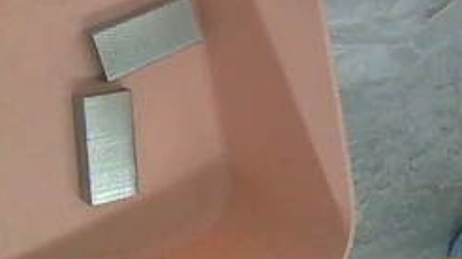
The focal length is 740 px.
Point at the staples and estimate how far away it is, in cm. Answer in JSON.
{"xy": [145, 36], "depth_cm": 17.9}
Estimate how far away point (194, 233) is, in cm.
19.4
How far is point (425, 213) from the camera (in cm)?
24.9
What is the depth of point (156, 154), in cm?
18.7
